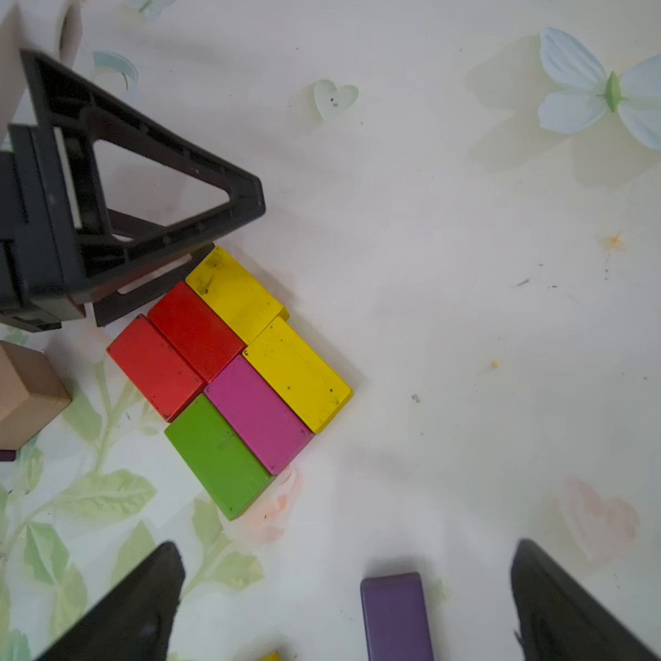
- the yellow brick seen at (316, 393) distance to camera: 20.2cm
- the purple block seen at (272, 430) major axis length: 6.1cm
- the purple block seen at (272, 430) - width: 2.9cm
- longest extent of the rectangle seen at (224, 464): 6.1cm
- gripper opening for the rectangle seen at (224, 464): 2.9cm
